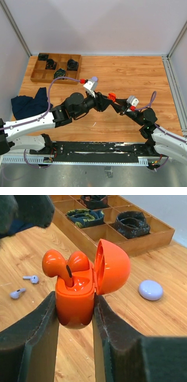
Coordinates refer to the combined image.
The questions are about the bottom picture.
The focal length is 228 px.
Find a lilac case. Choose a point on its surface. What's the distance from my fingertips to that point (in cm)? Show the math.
Where the fingertips would meet: at (76, 297), depth: about 14.9 cm
Lilac case: at (151, 290), depth: about 45.4 cm
Ahead = object depth - fingertip depth = 45.4 - 14.9 = 30.5 cm
Right of the fingertips: about 13.6 cm
Down from the fingertips: about 2.5 cm
Straight-line distance = sqrt(ahead^2 + right^2 + down^2) = sqrt(30.5^2 + 13.6^2 + 2.5^2) = 33.5 cm
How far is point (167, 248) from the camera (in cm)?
63.4
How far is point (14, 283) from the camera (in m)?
0.45
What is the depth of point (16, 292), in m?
0.41
